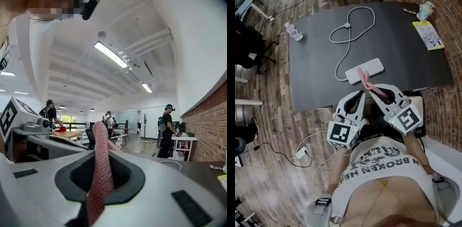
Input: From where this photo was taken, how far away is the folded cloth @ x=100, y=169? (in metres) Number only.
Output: 0.07
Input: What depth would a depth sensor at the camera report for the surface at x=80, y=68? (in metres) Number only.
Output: 2.75
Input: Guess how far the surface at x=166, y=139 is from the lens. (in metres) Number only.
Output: 1.78
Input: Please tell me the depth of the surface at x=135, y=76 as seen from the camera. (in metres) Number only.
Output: 2.73
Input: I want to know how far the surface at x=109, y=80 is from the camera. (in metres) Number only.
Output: 4.01
